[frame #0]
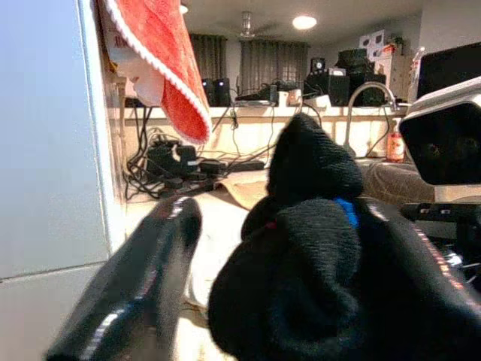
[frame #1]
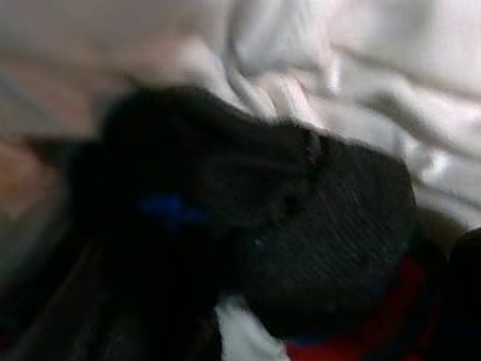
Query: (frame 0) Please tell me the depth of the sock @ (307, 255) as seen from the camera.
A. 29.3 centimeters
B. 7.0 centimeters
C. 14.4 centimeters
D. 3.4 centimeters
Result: B
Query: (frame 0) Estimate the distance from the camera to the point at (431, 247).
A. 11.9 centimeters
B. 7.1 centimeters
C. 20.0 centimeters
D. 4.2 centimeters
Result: B
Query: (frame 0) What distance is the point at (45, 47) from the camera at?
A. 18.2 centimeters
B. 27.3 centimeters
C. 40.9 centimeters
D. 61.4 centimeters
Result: B
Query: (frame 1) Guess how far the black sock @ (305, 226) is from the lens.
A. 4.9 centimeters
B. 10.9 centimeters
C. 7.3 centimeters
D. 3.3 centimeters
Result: C
